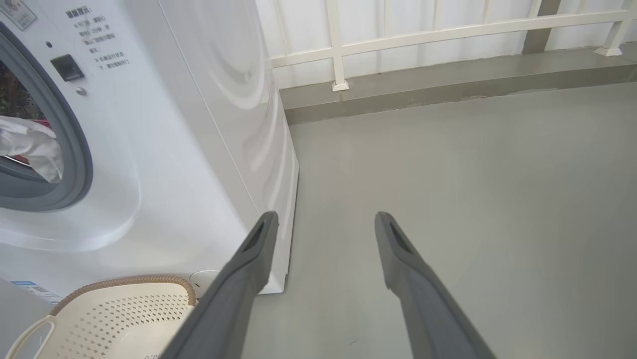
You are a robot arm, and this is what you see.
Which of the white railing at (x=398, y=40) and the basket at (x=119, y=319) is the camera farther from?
the white railing

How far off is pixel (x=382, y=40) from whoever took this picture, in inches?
40.2 inches

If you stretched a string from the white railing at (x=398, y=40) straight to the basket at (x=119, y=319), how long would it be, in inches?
51.2 inches

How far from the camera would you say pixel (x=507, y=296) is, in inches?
17.8 inches

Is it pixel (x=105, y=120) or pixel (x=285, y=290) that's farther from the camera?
pixel (x=285, y=290)

